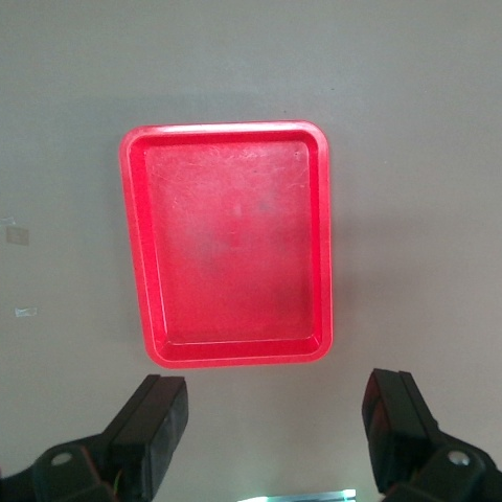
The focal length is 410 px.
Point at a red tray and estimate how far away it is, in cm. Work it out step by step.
Pixel: (230, 241)
Endpoints: (223, 123), (231, 365)
Apparent size = √((231 - 223)² + (365 - 123)²) = 242 px
Real size ≈ 33.2 cm
Distance from the camera = focal length · real size / apparent size = 410 · 33.2 / 242 = 56.2 cm
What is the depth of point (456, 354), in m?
0.620
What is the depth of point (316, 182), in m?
0.532
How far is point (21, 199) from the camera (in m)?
0.542
